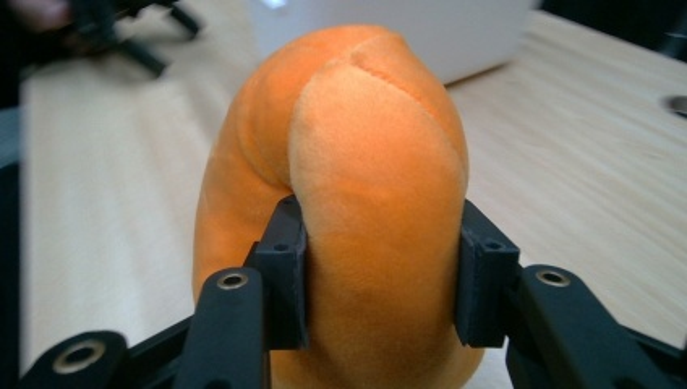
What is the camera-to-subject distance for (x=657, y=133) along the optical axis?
11.45 inches

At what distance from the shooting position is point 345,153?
0.074 meters

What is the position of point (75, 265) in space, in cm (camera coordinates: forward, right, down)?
(21.4, -16.4, 4.3)

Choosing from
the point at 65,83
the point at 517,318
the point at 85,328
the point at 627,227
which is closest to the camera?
the point at 517,318

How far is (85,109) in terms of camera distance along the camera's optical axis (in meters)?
0.327

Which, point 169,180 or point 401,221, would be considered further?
point 169,180

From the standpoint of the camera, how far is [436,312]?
7.6cm

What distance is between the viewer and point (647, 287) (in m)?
0.197

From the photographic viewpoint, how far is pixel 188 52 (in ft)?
1.333

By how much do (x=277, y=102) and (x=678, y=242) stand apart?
0.865 ft

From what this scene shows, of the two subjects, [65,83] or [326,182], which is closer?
[326,182]

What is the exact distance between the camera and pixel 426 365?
0.078 meters

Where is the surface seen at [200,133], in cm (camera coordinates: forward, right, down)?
(30.0, -12.2, -5.2)

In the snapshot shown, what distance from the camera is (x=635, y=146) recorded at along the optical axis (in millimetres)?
279

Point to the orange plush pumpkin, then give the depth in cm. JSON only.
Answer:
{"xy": [365, 146], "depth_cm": 7.4}

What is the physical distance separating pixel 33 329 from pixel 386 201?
0.220 m

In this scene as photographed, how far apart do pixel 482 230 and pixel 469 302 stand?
0.016 meters

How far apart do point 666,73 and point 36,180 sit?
58.2cm
